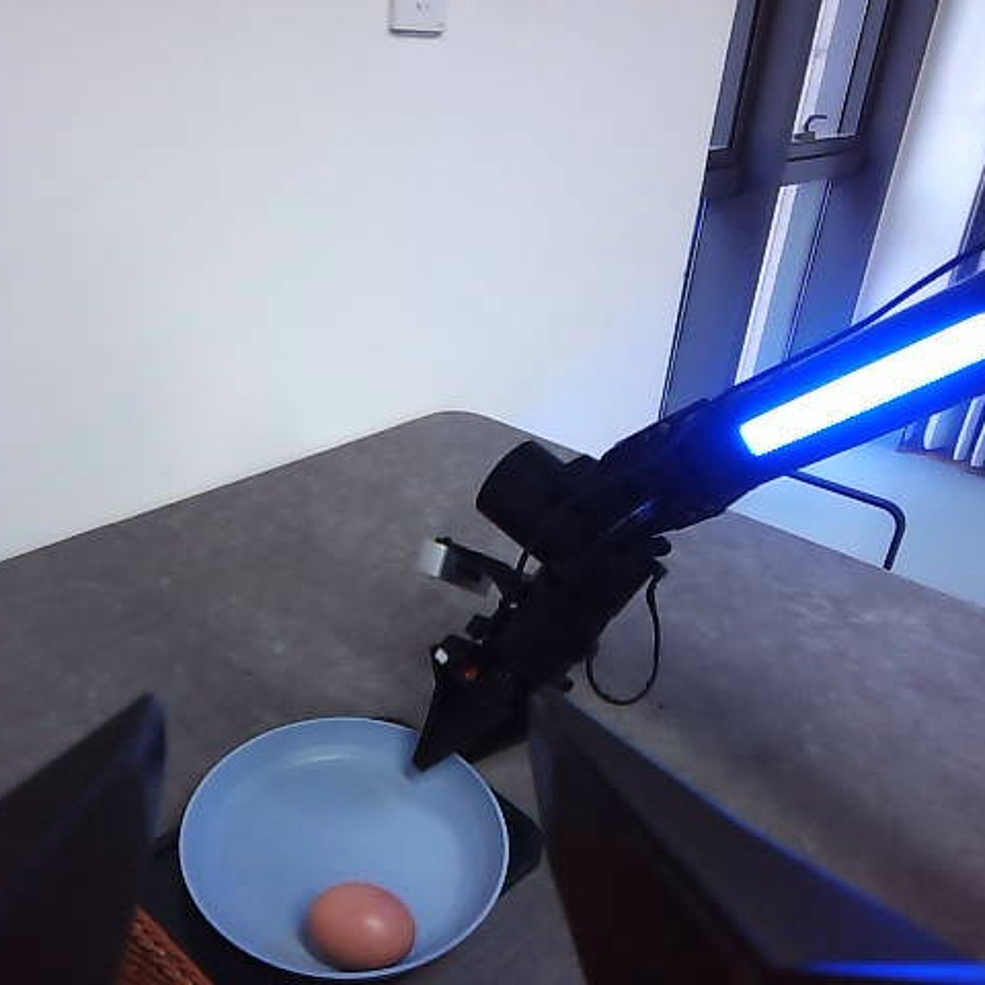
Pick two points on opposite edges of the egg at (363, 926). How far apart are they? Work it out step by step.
Actual span ≈ 6.2 cm
Edges: (306, 926), (415, 926)
Span in the image = 415 − 306 = 109 px
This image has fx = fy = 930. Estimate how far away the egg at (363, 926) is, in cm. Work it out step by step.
Depth = focal length × actual span / span in the image = 930 × 6.2 / 109 = 52.9 cm
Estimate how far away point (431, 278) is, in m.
1.162
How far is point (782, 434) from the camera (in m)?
0.460
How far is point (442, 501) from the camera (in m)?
1.046
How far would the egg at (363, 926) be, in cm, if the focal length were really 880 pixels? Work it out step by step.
Depth = focal length × actual span / span in the image = 880 × 6.2 / 109 = 50.1 cm
